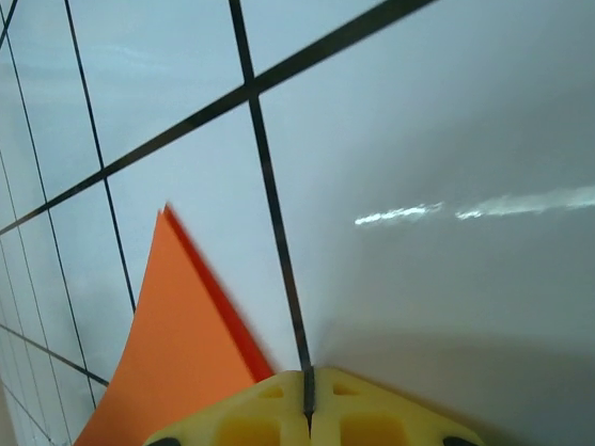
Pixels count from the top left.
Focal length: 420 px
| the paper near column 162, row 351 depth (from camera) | 15.5 centimetres |
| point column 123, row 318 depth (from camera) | 18.2 centimetres |
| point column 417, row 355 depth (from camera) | 7.4 centimetres |
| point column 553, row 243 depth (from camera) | 5.5 centimetres |
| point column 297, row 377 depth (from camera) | 8.4 centimetres |
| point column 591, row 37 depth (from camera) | 4.9 centimetres |
